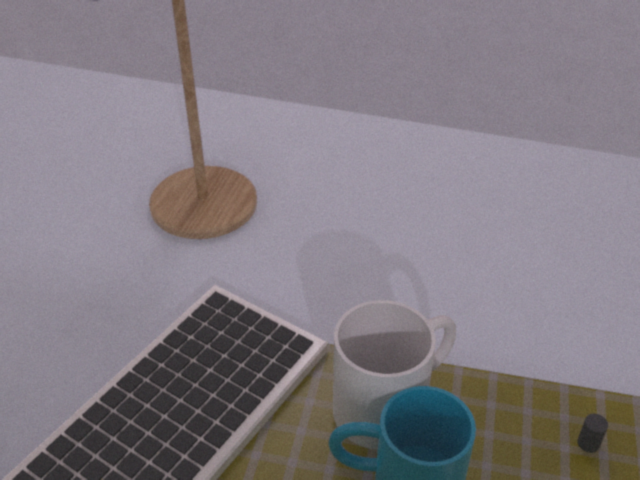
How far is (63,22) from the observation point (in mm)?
3202

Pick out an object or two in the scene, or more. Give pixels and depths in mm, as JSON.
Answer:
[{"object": "keyboard", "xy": [183, 399], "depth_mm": 643}, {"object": "mug", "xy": [417, 435], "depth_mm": 616}]

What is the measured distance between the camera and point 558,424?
2.115ft

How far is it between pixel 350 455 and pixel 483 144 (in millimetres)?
481

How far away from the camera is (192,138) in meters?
0.792

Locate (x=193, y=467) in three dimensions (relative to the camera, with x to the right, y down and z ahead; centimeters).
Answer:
(-9.6, 17.3, 59.6)

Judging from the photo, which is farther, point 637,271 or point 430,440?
point 637,271

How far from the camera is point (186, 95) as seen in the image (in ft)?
2.491

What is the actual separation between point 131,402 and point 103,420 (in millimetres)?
26

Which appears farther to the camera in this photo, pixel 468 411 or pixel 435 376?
pixel 435 376

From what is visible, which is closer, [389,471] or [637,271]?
[389,471]

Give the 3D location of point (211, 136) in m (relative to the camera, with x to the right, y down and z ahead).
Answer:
(-0.132, -0.126, 0.957)

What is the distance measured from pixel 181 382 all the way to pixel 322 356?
0.411 ft

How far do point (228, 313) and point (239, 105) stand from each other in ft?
1.249

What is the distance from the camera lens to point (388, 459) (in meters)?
0.551

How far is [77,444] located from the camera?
0.615 meters

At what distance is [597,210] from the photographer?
0.851 meters

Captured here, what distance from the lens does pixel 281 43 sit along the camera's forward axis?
3067mm
